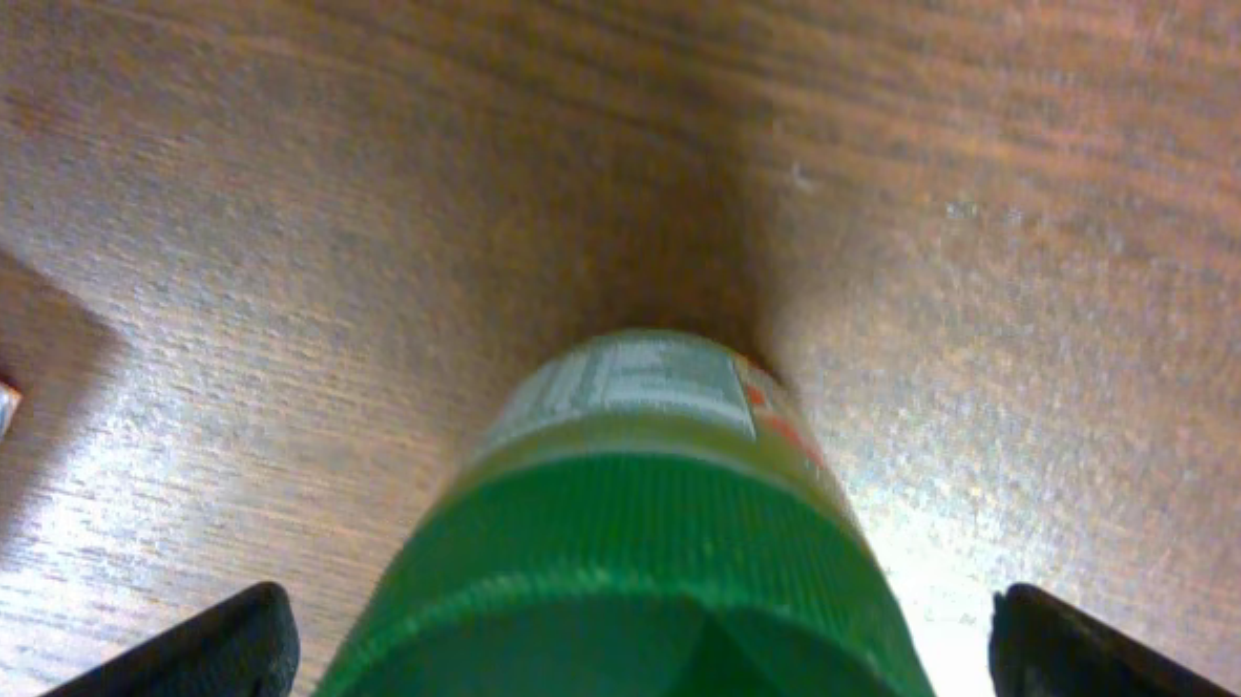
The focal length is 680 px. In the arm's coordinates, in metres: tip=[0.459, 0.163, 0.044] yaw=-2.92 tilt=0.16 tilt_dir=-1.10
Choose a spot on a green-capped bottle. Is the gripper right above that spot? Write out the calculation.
Green-capped bottle: pixel (628, 523)
Where the gripper would land: (642, 474)
Gap right in the picture ~ 0.001 m
Gap up in the picture ~ 0.028 m, after correcting for the viewing angle (in raw pixels, the point is below the landing spot)
Picture right, in the arm's axes = (cos(yaw), sin(yaw)) = (cos(-2.92), sin(-2.92)) = (-0.976, -0.220)
Picture up, in the arm's axes = (-sin(yaw), cos(yaw)) = (0.220, -0.976)
Move = gap right * picture right + gap up * picture up = 0.001 * (-0.976, -0.220) + 0.028 * (0.220, -0.976) = (0.005, -0.028) m
New position = tip + move = (0.459, 0.163) + (0.005, -0.028) = (0.464, 0.135) m
Distance to move = sqrt(0.005**2 + (-0.028)**2) = 0.028 m
Lined up (within 0.02 m)? 0.028 >= 0.02, so no
